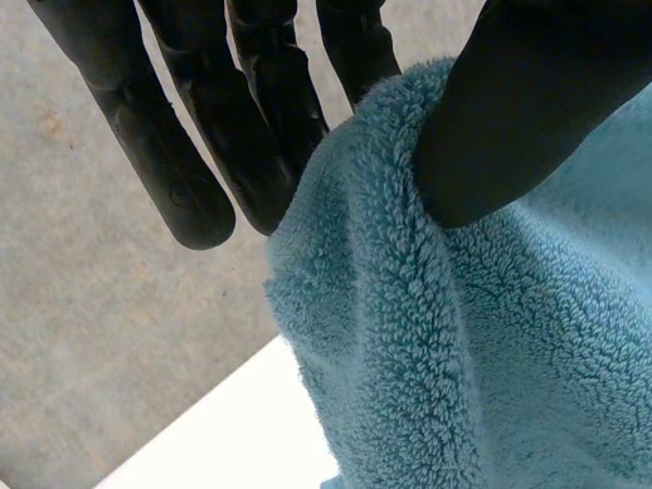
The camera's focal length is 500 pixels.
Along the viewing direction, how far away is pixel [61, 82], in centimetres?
approximately 61.0 cm
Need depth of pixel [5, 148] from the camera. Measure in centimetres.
approximately 59.7 cm
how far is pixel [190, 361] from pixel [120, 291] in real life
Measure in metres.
approximately 0.139 m
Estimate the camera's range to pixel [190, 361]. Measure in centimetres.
approximately 70.3 cm
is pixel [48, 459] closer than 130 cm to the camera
yes
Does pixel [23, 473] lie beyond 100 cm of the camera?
no
